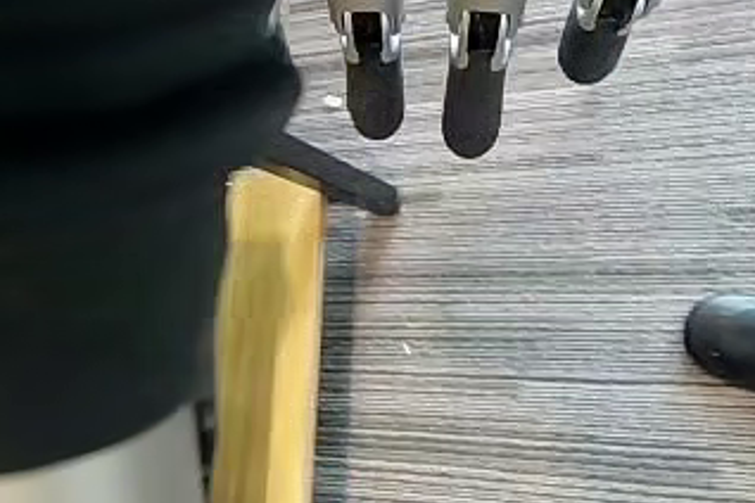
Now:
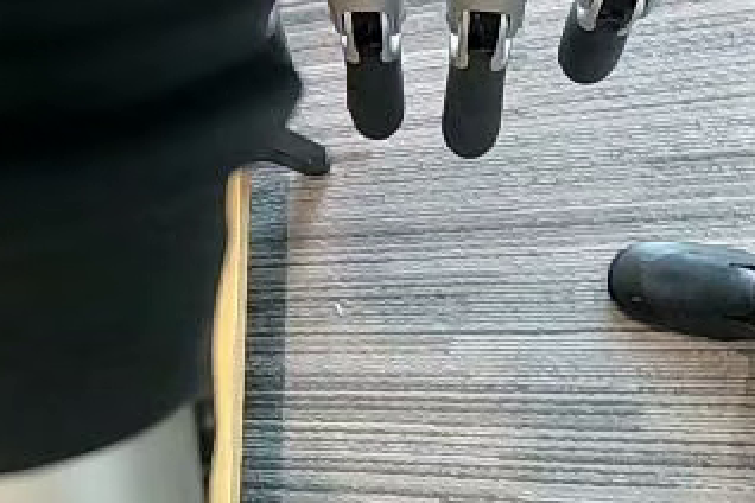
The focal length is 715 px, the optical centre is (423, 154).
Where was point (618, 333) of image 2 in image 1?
[692, 387]
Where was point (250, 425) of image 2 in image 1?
[317, 462]
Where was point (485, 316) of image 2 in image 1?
[554, 363]
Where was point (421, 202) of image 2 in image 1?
[490, 245]
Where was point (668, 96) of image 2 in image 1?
[748, 146]
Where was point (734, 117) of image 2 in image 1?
out of view
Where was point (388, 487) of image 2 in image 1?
out of view
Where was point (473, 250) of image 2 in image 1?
[543, 295]
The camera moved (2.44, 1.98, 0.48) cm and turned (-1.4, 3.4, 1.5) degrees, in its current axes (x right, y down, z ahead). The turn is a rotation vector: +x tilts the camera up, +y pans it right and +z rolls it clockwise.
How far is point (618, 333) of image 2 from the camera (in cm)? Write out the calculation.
In image 1: (692, 387)
Lens distortion: small
Corrected for the turn = (692, 387) rotated by (1.4, -3.4, -1.5) degrees = (648, 357)
Disparity in x = 648 - 618 = 30 px
Pixels from centre = 648 - 423 = 225 px
Depth = (focal length * move right - pixels from centre * move ahead) / disparity = (715 * 2.44 - 225 * 0.48) / 30 = (1744.6 - 108) / 30 = 1636.6 / 30 = 54.6 cm
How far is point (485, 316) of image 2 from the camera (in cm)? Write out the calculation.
In image 1: (554, 363)
Lens distortion: small
Corrected for the turn = (554, 363) rotated by (1.4, -3.4, -1.5) degrees = (515, 339)
Disparity in x = 515 - 485 = 30 px
Pixels from centre = 515 - 423 = 92 px
Depth = (focal length * move right - pixels from centre * move ahead) / disparity = (715 * 2.44 - 92 * 0.48) / 30 = (1744.6 - 44.16) / 30 = 1700.44 / 30 = 56.7 cm
